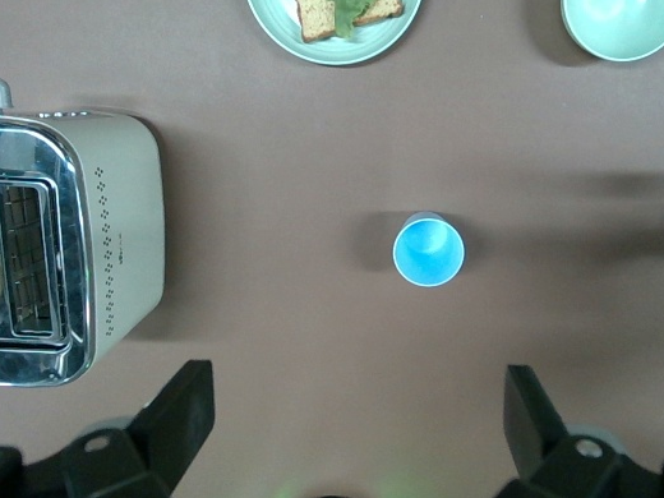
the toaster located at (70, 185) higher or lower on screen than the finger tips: Higher.
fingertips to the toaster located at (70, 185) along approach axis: 0.264m.
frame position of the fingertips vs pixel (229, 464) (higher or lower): Higher.
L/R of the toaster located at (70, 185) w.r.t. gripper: Left.
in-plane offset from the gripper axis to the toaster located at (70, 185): Left by 0.266m; up by 0.055m.
